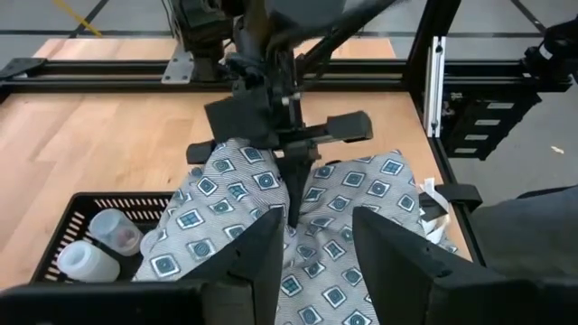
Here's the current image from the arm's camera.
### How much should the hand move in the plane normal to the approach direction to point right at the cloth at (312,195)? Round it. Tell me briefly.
Shift 0.01m right and 0.08m down.

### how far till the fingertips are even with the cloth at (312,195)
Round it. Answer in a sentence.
Ignoring sideways offset, the cloth at (312,195) is ahead of the fingertips along the gripper's axis by 0.18m.

